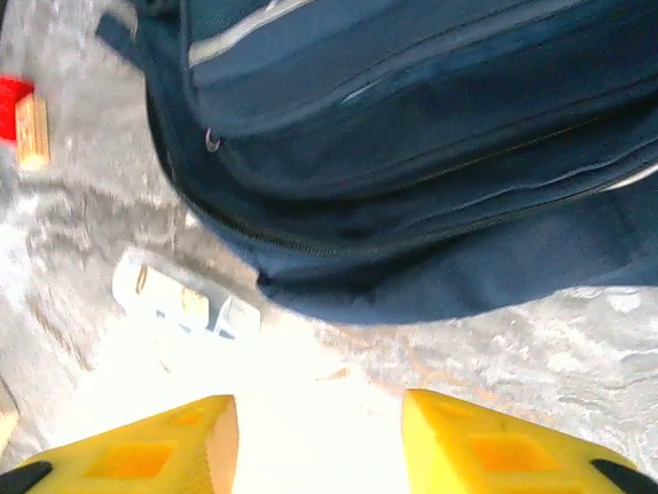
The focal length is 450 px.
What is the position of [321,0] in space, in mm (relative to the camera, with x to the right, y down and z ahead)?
(-3, -105, 188)

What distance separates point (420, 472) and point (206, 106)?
0.201 metres

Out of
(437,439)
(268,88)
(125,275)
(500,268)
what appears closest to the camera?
(437,439)

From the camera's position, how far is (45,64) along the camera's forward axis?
1.398 feet

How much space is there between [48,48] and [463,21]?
435 mm

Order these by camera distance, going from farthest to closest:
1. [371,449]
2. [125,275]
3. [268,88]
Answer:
[125,275] → [371,449] → [268,88]

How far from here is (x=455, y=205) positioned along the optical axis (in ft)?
0.544

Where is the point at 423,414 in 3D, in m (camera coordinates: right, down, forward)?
(0.017, 0.029, 0.079)

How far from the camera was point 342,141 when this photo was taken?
19.5 centimetres

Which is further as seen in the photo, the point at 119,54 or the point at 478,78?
the point at 119,54

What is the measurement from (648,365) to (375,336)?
12.3 centimetres

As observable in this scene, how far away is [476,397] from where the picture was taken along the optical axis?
8.69 inches

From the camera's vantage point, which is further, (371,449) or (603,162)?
(371,449)

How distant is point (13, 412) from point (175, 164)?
1.106 ft

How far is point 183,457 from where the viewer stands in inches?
2.57

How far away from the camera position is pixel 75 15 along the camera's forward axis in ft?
1.337

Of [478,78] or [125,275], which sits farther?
[125,275]

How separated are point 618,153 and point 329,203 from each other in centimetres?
11.0

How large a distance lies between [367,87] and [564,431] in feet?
0.570

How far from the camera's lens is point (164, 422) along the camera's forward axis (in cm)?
7.7

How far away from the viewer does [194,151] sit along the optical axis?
249 millimetres

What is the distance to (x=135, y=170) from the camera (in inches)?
13.84

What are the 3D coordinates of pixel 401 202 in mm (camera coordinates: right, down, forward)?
(29, -18, 181)
